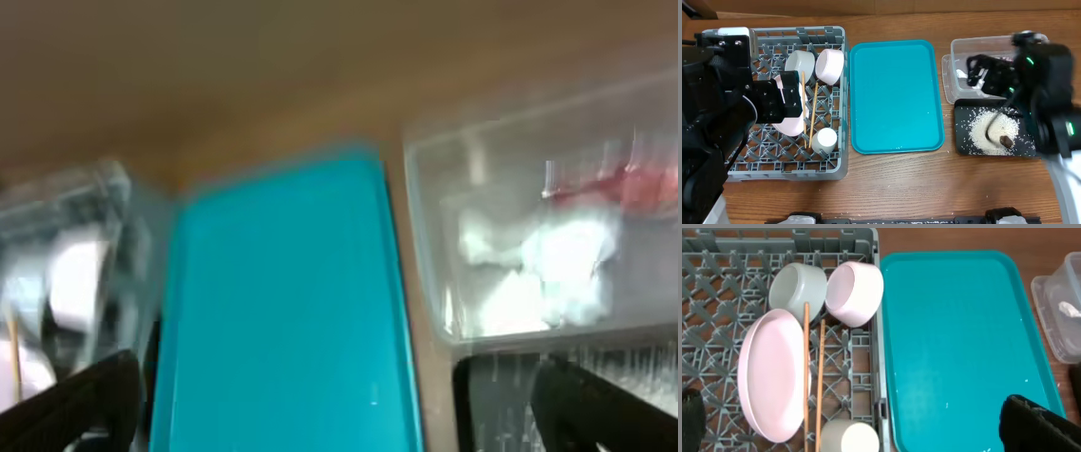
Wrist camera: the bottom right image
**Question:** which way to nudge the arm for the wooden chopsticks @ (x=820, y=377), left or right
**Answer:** left

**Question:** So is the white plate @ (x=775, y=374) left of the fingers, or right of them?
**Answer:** left

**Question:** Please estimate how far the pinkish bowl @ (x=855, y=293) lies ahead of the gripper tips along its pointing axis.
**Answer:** about 37.8 centimetres

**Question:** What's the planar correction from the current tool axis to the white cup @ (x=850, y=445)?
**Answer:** 0.4 centimetres left, 28.4 centimetres down

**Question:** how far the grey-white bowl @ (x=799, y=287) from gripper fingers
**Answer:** about 41.7 centimetres

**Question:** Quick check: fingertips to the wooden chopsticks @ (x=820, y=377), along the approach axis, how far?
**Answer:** about 33.7 centimetres

